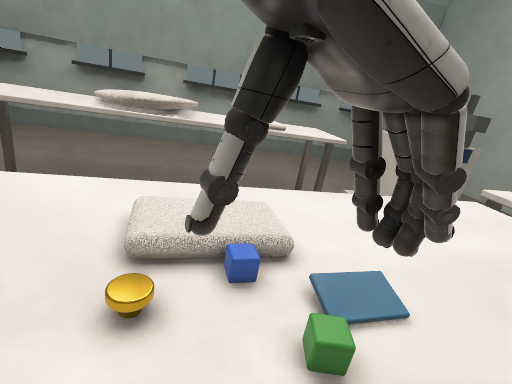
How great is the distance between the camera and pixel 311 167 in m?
5.017

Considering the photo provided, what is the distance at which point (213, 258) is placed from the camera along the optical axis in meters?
0.532

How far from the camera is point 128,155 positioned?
3.839 meters

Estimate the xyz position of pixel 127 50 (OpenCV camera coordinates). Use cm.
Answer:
(-197.7, -217.7, 437.1)

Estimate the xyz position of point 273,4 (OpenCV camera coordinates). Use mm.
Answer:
(9, -94, 143)

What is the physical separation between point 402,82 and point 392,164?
9.731ft

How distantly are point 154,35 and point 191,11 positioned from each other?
684 mm

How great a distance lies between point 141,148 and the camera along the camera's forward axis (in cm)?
427.1

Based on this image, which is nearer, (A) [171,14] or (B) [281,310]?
(B) [281,310]

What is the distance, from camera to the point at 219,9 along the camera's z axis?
4.498 m

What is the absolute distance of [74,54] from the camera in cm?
427.5

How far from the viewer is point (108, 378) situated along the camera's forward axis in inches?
11.81

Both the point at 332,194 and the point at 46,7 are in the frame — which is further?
the point at 46,7

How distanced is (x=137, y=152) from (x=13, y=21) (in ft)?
7.919

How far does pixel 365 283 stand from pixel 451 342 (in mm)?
143

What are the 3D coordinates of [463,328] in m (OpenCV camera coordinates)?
(0.343, 0.226, 0.470)

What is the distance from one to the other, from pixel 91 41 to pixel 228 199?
5178 millimetres

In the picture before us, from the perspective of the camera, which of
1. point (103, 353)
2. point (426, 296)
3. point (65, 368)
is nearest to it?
point (65, 368)

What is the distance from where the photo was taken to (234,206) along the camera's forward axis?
64.7 cm

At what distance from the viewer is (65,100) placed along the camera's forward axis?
85.58 inches

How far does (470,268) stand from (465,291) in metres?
0.129

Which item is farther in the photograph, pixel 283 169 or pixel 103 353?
pixel 283 169

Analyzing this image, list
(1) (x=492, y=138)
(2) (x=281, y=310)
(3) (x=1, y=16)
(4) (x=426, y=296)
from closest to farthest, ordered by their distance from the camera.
1. (2) (x=281, y=310)
2. (4) (x=426, y=296)
3. (3) (x=1, y=16)
4. (1) (x=492, y=138)
